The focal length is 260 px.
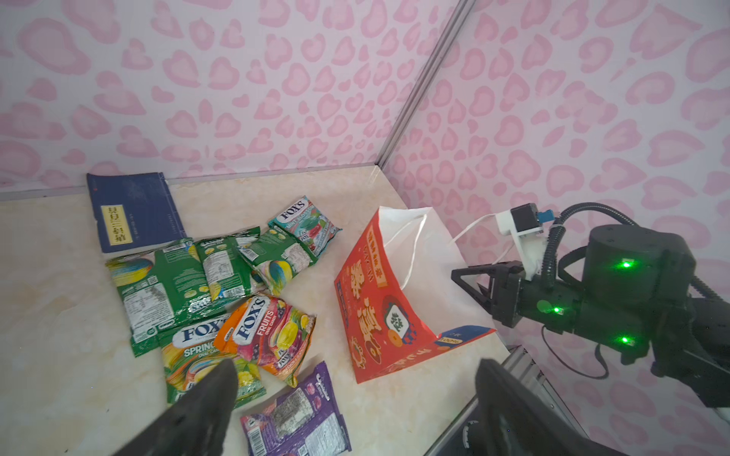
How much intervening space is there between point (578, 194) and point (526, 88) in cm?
26.4

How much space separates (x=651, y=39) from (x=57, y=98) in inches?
40.54

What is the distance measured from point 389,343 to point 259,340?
228mm

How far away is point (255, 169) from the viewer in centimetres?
73.8

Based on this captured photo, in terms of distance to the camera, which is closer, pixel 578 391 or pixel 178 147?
pixel 178 147

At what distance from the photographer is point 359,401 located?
49.0 cm

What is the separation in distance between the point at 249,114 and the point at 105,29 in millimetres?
254

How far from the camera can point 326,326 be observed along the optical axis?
1.802ft

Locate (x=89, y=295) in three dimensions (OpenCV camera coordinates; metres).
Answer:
(-0.442, 0.106, 0.423)

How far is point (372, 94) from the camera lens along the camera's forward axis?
75.3 centimetres

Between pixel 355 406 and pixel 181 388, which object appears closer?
pixel 181 388

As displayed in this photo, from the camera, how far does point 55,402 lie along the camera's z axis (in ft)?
1.128

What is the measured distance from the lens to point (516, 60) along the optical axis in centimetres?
61.7

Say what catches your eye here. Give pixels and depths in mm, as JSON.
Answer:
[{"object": "red-orange paper bag", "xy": [379, 315], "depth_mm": 397}]

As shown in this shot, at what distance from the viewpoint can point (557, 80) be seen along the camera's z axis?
56.8 cm

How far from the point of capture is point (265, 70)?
554 mm

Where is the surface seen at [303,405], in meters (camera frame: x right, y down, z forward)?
(-0.086, 0.273, 0.418)

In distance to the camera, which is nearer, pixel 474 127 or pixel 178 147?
pixel 178 147
